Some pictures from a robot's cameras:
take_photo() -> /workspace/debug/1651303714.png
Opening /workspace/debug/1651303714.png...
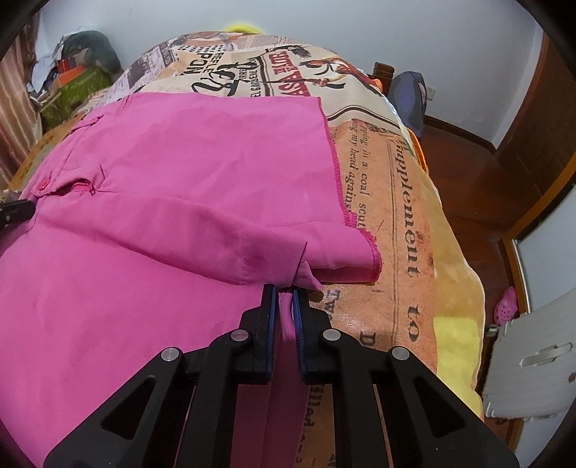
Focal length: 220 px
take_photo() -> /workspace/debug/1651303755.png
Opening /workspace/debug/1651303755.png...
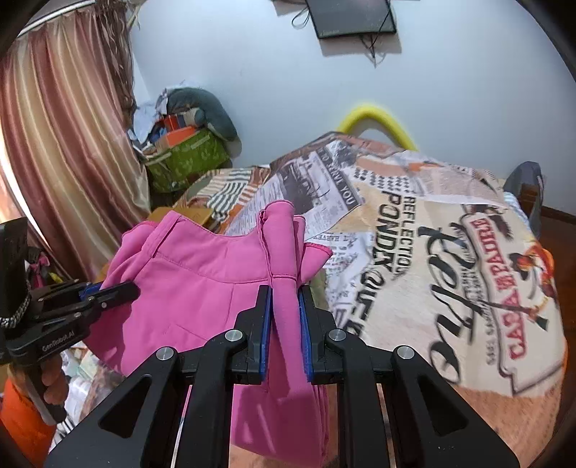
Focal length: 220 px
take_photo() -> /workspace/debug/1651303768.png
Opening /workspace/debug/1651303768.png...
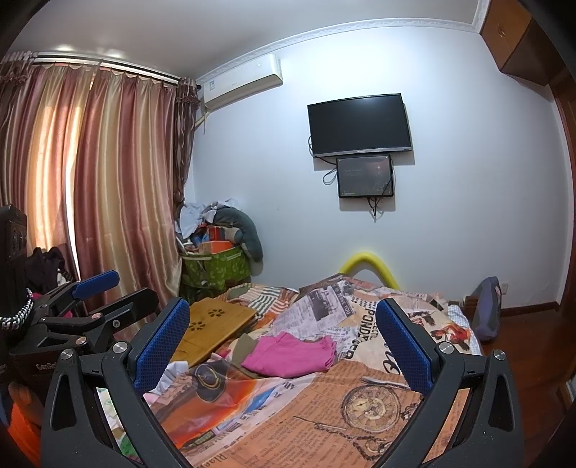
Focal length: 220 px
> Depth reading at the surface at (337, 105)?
54.1in
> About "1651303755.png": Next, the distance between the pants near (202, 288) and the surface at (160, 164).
54.6in
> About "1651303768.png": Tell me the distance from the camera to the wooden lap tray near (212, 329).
32.0in
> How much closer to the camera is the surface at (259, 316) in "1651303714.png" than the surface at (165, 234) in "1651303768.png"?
63.3in
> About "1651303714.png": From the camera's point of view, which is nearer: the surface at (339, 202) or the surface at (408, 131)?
the surface at (339, 202)
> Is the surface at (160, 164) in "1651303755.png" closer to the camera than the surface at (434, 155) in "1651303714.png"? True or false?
false
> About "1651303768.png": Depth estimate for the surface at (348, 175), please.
56.7in
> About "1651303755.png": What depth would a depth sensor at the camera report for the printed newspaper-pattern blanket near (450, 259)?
10.3in
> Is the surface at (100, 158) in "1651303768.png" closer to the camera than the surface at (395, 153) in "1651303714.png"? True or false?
false
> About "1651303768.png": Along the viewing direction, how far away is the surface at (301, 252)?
70.3in
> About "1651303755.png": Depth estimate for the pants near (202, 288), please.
6.8in
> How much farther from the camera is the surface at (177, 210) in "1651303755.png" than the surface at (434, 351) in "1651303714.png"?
25.1in
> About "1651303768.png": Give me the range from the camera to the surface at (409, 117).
47.7in
